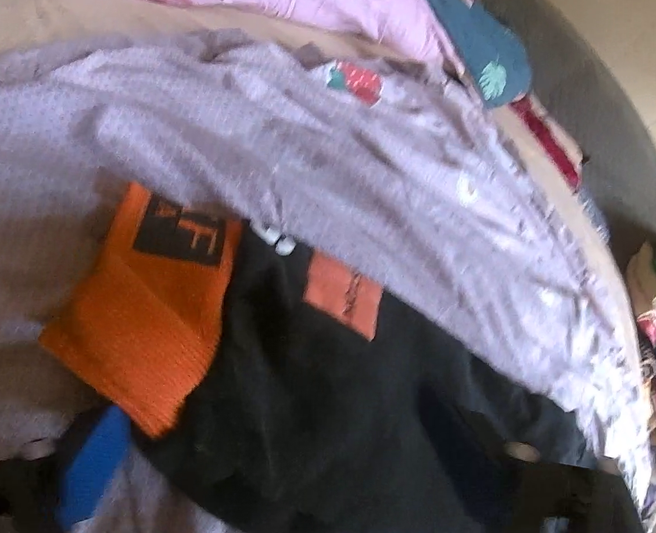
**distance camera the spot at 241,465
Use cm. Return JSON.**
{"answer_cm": 10.0}

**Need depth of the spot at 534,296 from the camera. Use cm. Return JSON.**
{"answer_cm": 31.0}

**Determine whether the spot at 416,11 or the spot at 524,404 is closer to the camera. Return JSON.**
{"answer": "spot at 524,404"}

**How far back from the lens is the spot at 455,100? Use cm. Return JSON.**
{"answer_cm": 42.0}

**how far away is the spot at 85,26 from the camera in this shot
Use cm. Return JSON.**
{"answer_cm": 18.2}

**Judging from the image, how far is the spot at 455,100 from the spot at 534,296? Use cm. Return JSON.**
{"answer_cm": 27.1}

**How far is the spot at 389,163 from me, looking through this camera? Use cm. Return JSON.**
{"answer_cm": 25.1}

